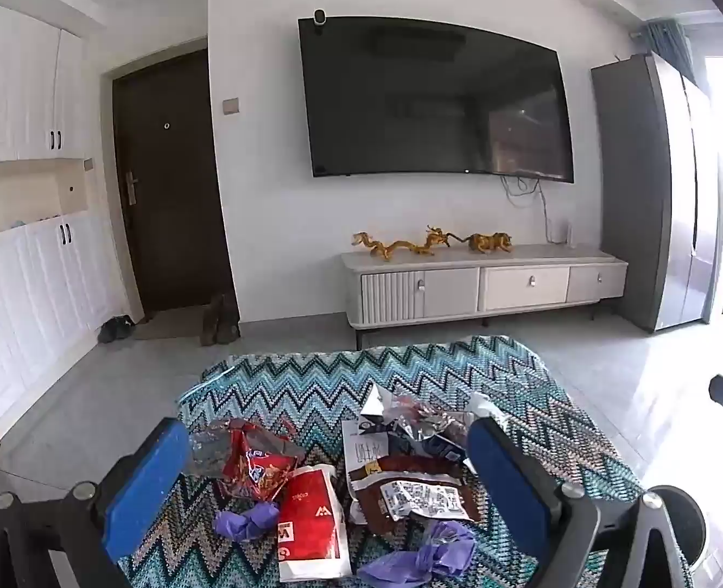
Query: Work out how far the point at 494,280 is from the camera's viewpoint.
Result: approx. 157 cm
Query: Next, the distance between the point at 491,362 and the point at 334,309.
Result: approx. 131 cm
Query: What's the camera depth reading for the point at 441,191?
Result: approx. 168 cm
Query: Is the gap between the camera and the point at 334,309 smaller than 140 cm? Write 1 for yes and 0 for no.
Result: 0
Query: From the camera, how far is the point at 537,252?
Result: approx. 169 cm
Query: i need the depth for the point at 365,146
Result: approx. 152 cm
